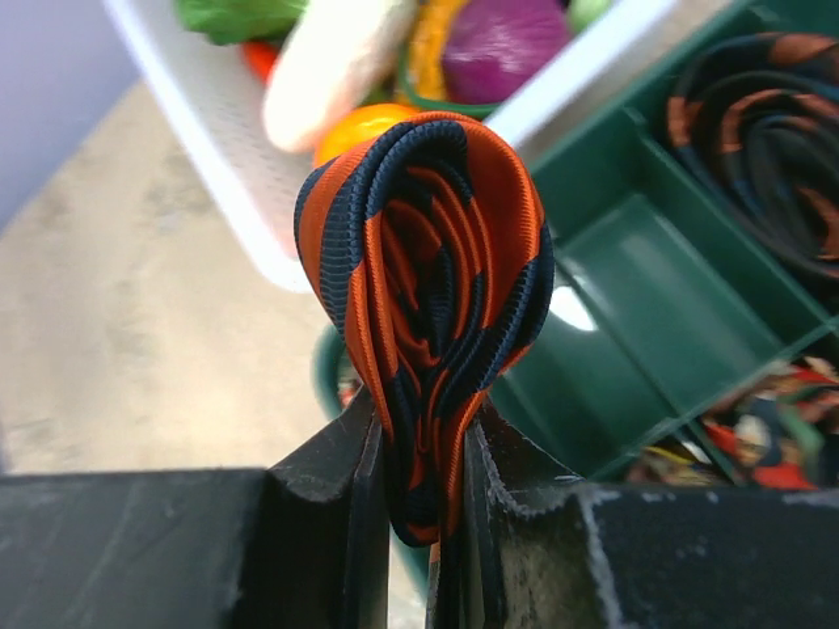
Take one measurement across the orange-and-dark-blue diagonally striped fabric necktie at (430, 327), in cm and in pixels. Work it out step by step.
True span ≈ 4.1 cm
Edges: (350, 355), (551, 285)
Apparent span = √((551 - 350)² + (355 - 285)²) = 213 px
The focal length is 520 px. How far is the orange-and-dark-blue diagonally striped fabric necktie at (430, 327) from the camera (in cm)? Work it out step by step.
Depth = focal length × true span / apparent span = 520 × 4.1 / 213 = 10.0 cm
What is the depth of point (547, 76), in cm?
19.9
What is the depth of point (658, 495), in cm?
3.3
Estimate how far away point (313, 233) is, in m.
0.107
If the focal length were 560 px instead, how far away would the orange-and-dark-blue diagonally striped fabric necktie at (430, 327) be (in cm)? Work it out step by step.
Depth = focal length × true span / apparent span = 560 × 4.1 / 213 = 10.8 cm
